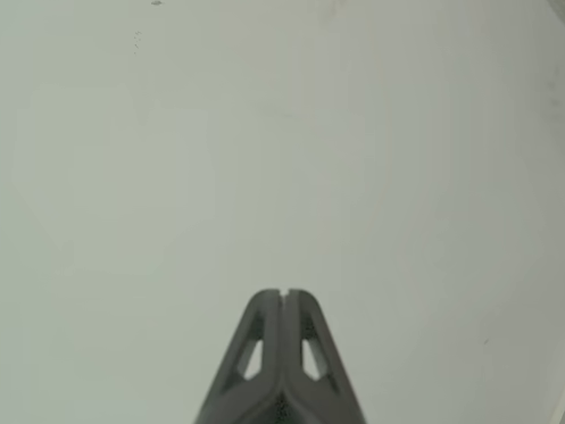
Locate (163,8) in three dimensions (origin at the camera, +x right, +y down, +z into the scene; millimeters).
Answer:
(-108, -183, 519)

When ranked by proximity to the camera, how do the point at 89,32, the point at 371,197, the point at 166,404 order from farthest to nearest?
the point at 166,404 → the point at 371,197 → the point at 89,32

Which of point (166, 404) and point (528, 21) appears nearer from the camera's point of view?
point (528, 21)

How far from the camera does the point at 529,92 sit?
0.56m

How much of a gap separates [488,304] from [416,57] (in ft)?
0.97

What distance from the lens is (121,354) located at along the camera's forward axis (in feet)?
2.13

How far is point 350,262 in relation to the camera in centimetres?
61.4

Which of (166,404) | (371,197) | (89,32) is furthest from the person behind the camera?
(166,404)

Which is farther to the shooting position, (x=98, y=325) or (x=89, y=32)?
(x=98, y=325)

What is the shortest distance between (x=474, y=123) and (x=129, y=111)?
34.3 cm

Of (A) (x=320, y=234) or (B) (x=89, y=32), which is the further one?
(A) (x=320, y=234)

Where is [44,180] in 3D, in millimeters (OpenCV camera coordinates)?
(-243, -32, 569)

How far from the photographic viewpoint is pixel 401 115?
56.0 cm

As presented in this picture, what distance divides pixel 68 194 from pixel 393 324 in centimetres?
39.0

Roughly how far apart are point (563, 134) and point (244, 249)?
35.5 cm

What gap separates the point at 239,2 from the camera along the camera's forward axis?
0.52m

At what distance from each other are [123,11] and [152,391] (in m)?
0.43

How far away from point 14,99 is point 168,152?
15.2 cm

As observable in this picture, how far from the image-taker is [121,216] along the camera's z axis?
58.7cm

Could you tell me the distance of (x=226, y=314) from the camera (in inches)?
24.90

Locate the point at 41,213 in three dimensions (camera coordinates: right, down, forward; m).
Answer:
(-0.253, 0.002, 0.582)

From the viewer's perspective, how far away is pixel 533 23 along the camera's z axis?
1.749 ft

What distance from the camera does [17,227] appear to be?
58.6cm
